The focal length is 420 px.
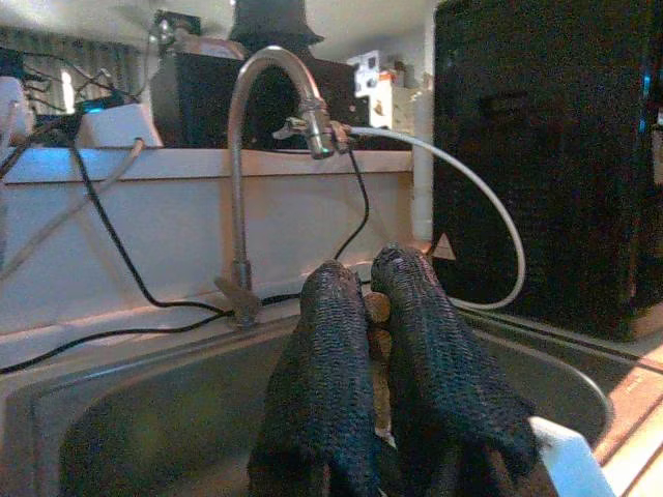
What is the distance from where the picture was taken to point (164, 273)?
539mm

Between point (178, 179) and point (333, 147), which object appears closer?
point (333, 147)

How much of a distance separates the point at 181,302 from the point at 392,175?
43.8cm

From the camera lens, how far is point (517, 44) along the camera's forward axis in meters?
0.529

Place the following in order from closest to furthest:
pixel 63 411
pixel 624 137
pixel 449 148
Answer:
1. pixel 63 411
2. pixel 624 137
3. pixel 449 148

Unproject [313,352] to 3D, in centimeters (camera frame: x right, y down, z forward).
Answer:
(-0.3, 1.6, 6.5)

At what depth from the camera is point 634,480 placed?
0.975ft

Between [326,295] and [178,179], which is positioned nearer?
[326,295]

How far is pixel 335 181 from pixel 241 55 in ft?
0.819

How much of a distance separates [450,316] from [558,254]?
0.538m

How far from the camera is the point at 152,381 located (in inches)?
17.88

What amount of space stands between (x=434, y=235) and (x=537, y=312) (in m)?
0.189

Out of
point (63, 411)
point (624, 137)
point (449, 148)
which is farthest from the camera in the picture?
point (449, 148)

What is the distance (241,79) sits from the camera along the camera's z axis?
0.477m

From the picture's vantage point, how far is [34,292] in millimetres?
459

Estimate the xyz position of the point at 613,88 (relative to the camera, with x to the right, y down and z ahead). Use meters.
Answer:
(0.309, -0.182, 0.460)

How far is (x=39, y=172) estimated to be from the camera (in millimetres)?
431

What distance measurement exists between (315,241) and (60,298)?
361mm

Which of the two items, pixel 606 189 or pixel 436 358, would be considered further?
pixel 606 189

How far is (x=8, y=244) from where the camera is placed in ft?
1.406

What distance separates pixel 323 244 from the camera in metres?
0.701

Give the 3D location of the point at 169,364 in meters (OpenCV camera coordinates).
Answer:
(-0.189, 0.129, 0.475)

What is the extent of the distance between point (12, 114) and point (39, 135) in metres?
0.028
